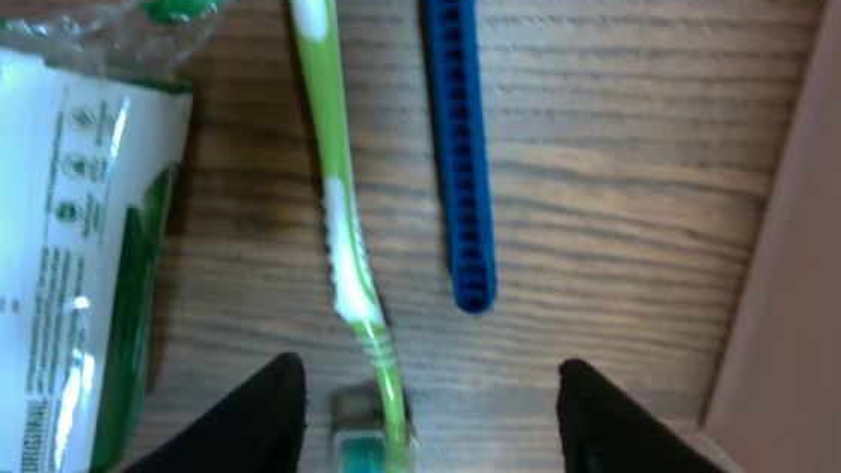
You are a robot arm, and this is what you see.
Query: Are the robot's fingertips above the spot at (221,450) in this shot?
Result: yes
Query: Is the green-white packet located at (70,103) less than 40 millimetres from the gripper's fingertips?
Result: no
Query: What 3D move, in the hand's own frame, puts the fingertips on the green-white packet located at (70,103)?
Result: left: 65 millimetres, up: 50 millimetres, forward: 15 millimetres
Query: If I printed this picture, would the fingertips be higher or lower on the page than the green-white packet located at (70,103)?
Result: lower
